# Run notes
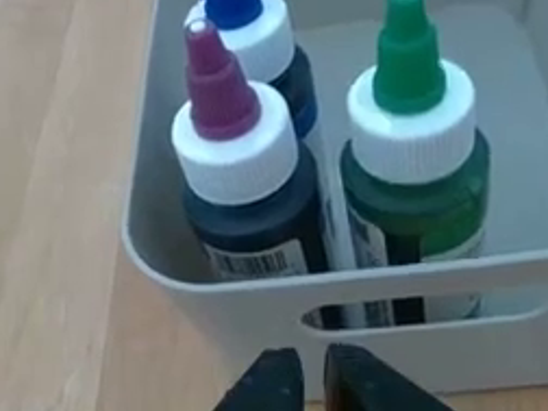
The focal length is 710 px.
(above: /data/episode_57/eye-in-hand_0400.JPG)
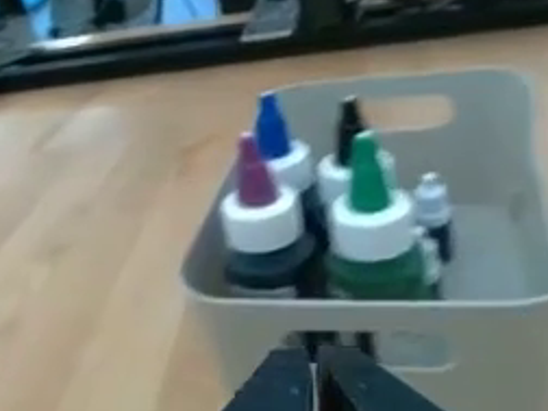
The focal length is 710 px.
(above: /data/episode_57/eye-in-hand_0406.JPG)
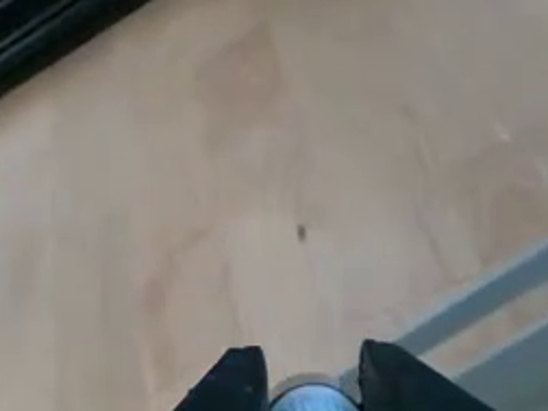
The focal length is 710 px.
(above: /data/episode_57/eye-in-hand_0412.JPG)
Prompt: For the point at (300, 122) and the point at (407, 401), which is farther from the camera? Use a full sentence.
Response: Between the point at (300, 122) and the point at (407, 401), the one lying at greater depth is the point at (300, 122).

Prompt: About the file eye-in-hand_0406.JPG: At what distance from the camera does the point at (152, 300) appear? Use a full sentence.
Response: From where the picture was taken, the point at (152, 300) is about 38.5 centimetres away.

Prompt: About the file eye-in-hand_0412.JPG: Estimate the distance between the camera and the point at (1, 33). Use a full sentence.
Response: In camera coordinates, the point at (1, 33) has a depth of 50.1 centimetres.

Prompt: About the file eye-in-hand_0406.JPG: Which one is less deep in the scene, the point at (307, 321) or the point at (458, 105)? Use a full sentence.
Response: Measured from the camera, the closer of the point at (307, 321) and the point at (458, 105) is the point at (307, 321).

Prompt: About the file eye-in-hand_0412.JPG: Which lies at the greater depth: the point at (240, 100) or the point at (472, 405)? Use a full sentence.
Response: Between the point at (472, 405) and the point at (240, 100), the one that lies farther from the camera is the point at (240, 100).

